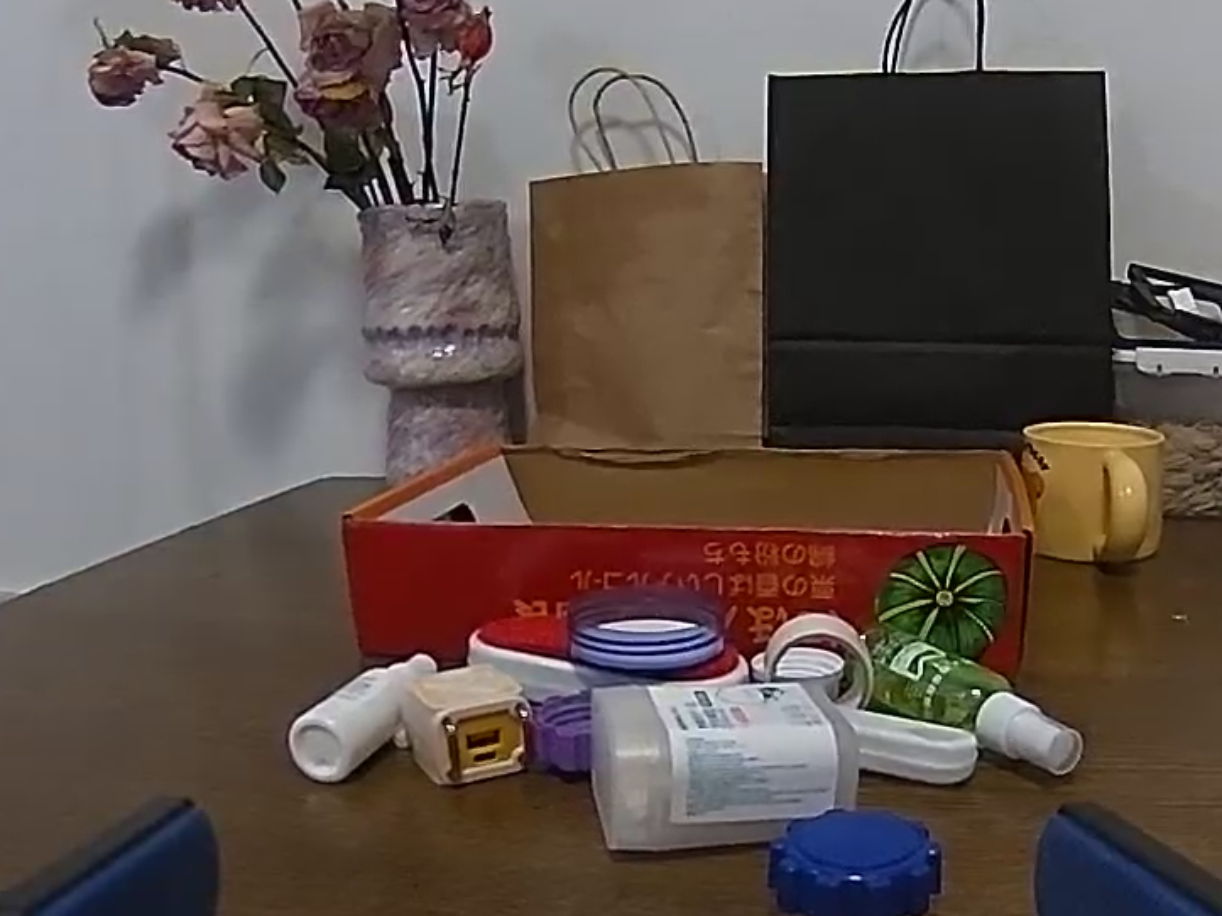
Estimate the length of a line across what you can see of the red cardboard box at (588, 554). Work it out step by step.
True span ≈ 33.0 cm
Opposite edges: (345, 550), (1029, 562)
Apparent span = √((1029 − 345)² + (562 − 550)²) = 684 px
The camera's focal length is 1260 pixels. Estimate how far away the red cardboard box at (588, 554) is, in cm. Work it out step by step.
Depth = focal length × true span / apparent span = 1260 × 33.0 / 684 = 60.8 cm
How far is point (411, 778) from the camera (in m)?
0.48
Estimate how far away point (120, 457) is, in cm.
126.8
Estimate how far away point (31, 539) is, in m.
1.33
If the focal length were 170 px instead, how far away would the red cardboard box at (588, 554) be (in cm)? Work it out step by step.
Depth = focal length × true span / apparent span = 170 × 33.0 / 684 = 8.2 cm
